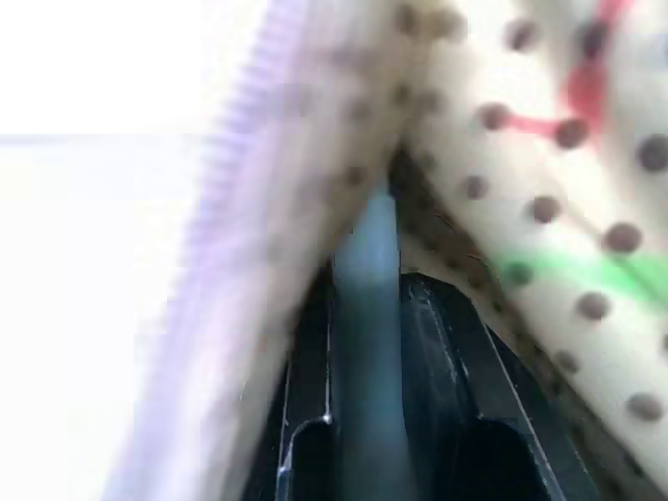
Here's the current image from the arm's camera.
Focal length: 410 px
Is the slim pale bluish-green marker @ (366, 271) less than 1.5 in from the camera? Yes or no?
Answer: no
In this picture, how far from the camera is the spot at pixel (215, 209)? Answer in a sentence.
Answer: Relative to the camera, the spot at pixel (215, 209) sits at a depth of 2.8 in.
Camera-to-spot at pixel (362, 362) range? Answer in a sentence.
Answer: The camera depth at the spot at pixel (362, 362) is 3.0 in.
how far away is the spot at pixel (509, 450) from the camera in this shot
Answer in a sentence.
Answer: Measured from the camera, the spot at pixel (509, 450) is 2.2 in away.
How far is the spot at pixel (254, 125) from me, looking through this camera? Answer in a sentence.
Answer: From the lens, the spot at pixel (254, 125) is about 2.8 in away.
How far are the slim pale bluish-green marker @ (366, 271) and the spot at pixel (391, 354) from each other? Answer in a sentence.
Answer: The straight-line distance between the slim pale bluish-green marker @ (366, 271) and the spot at pixel (391, 354) is 0.6 in.
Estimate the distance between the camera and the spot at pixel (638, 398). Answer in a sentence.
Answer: In camera coordinates, the spot at pixel (638, 398) has a depth of 2.4 in.
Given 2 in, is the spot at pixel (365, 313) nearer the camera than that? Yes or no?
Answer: no
